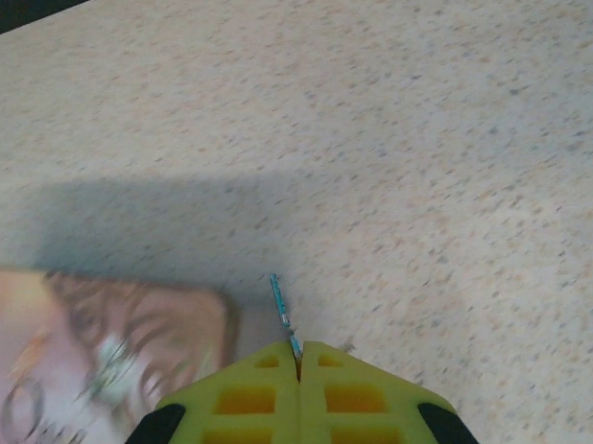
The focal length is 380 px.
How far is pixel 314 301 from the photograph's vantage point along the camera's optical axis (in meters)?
0.233

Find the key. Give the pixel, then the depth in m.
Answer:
[278, 298], 0.235 m

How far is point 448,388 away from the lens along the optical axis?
7.88 inches

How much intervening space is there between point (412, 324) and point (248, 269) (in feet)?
0.358

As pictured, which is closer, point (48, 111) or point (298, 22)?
point (298, 22)

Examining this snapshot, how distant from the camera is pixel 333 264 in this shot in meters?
0.234

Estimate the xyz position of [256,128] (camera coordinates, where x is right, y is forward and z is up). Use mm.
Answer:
(-29, 272, 67)

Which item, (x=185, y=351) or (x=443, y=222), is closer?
(x=185, y=351)

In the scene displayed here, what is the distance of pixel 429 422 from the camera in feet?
0.192

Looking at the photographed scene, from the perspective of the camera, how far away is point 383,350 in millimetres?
215

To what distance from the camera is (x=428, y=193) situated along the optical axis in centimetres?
22.4

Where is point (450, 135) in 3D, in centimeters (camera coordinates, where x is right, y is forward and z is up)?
(9.3, 22.6, 5.2)

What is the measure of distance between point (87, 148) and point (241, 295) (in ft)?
0.656

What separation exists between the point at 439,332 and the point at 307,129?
153 millimetres

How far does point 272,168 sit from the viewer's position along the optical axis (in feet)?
0.859

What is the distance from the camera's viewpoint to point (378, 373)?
74 millimetres

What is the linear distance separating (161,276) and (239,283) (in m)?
0.064

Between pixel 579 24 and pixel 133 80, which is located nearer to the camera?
pixel 579 24
